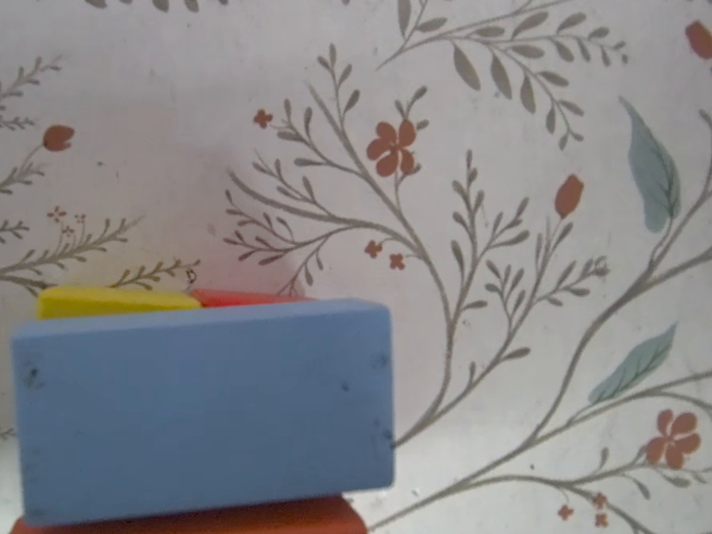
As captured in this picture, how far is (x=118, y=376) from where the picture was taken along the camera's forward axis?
0.073m

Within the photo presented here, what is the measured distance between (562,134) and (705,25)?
4.6 cm

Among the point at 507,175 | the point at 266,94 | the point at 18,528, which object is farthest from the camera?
the point at 507,175

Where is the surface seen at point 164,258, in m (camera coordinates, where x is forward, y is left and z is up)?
(0.119, 0.045, 0.002)

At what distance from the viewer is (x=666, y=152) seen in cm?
17.1

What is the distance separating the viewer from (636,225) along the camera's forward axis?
16.8 cm

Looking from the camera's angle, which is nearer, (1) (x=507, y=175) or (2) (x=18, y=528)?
(2) (x=18, y=528)

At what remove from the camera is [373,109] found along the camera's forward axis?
5.47 inches

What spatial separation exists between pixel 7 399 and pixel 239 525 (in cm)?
6.4

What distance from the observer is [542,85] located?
15.6 centimetres

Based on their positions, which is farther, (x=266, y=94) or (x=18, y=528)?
(x=266, y=94)

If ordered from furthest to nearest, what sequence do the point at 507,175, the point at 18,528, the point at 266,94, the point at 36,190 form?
1. the point at 507,175
2. the point at 266,94
3. the point at 36,190
4. the point at 18,528

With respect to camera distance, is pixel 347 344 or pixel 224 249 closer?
pixel 347 344

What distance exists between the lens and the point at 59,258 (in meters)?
0.109

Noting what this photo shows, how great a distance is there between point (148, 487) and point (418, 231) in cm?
9.1

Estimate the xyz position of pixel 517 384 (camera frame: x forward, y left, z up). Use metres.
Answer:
(0.156, -0.038, -0.029)

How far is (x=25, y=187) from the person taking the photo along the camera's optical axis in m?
0.106

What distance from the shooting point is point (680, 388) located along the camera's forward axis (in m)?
0.175

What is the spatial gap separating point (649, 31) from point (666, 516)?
119 mm

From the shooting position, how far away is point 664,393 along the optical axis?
0.173 metres

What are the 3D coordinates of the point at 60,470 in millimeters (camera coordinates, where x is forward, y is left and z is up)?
(70, 43, -29)

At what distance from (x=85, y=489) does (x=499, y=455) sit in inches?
4.43

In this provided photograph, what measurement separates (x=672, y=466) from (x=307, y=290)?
0.111 metres
